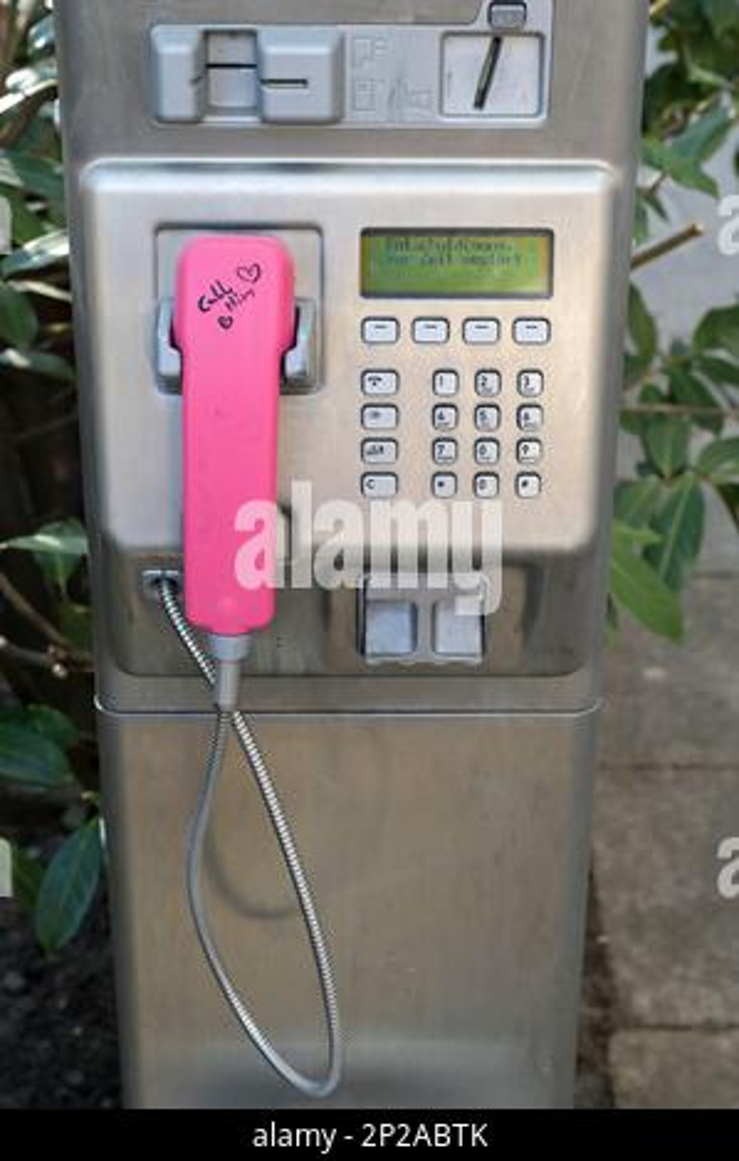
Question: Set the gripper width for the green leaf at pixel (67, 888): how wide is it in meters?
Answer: Somewhere near 0.04 meters.

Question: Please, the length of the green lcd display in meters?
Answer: It measures roughly 0.10 meters.

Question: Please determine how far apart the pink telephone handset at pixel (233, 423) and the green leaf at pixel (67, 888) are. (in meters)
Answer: approx 0.55 meters

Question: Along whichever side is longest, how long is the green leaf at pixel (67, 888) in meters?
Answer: About 0.09 meters.

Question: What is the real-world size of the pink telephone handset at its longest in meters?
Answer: I'd guess 0.21 meters.

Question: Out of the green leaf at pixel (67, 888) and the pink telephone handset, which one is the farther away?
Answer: My answer is the green leaf.

